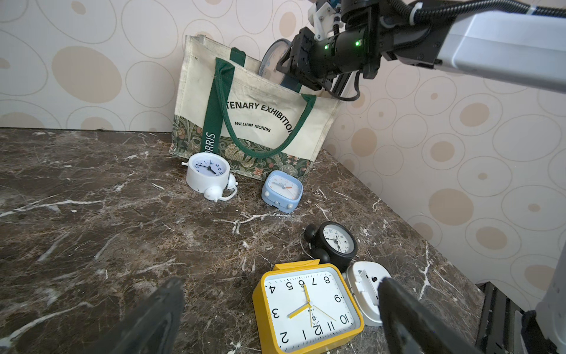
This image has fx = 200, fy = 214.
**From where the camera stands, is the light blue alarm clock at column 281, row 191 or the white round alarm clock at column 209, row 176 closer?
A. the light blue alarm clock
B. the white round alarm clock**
B

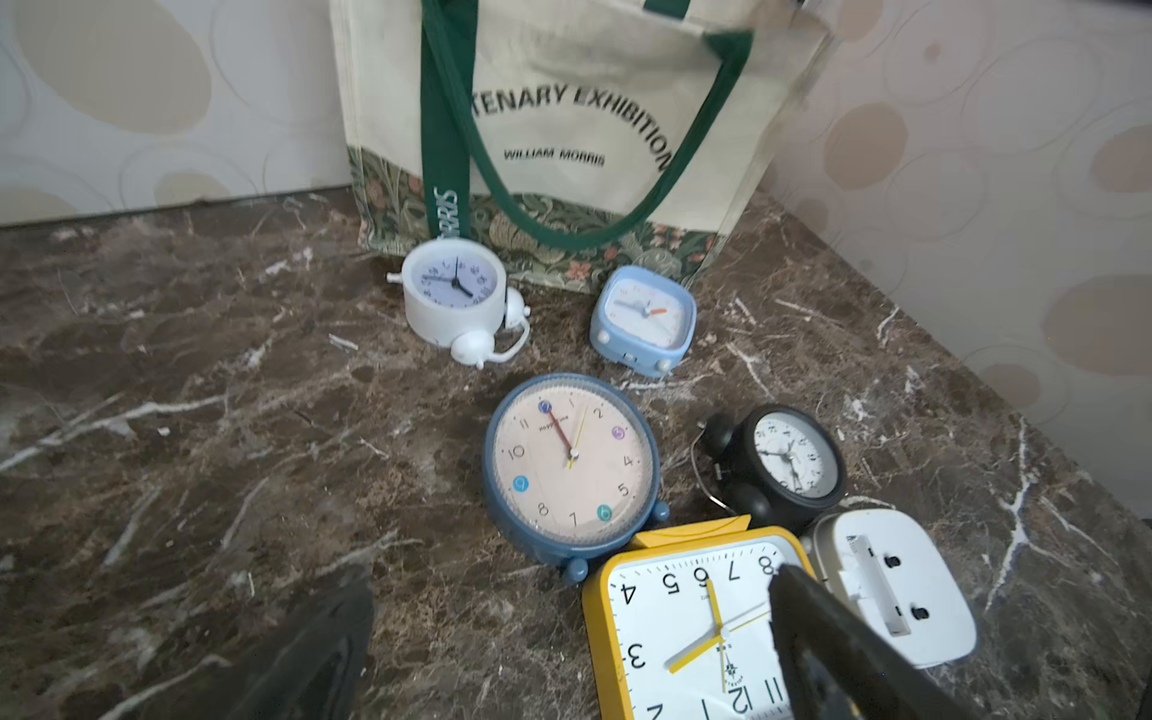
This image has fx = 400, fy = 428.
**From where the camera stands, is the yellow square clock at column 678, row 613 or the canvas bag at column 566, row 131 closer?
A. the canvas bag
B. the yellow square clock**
B

